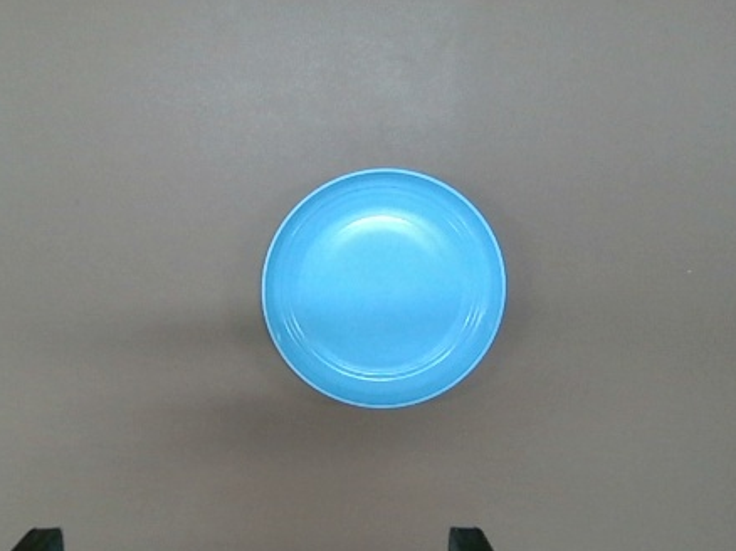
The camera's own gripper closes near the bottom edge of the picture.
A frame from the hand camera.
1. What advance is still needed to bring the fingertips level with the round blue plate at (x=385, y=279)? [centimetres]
Around 38.7 cm.
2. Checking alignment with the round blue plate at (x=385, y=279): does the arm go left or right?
Right.
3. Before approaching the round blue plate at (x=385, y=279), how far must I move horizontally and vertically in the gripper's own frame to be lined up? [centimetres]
8.2 cm right, then 4.2 cm up.
